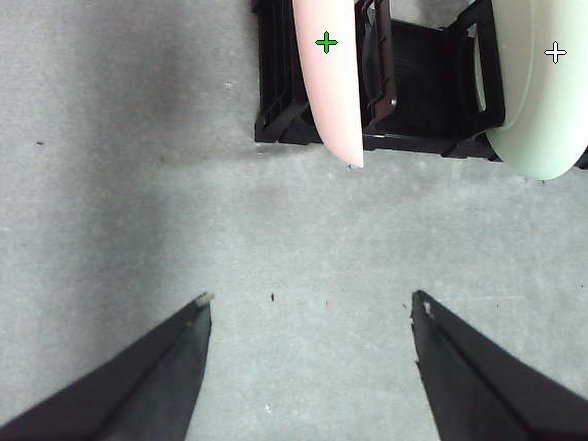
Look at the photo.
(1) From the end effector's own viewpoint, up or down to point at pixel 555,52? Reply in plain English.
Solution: Should be up.
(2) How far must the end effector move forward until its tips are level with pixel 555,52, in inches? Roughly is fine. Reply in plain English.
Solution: 7 inches forward.
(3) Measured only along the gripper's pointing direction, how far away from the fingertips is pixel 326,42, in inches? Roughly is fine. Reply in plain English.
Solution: Approximately 5 inches.
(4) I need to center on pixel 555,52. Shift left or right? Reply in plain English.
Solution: That's right.
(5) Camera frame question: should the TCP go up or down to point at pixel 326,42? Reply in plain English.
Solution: Up in the wrist-cam view.
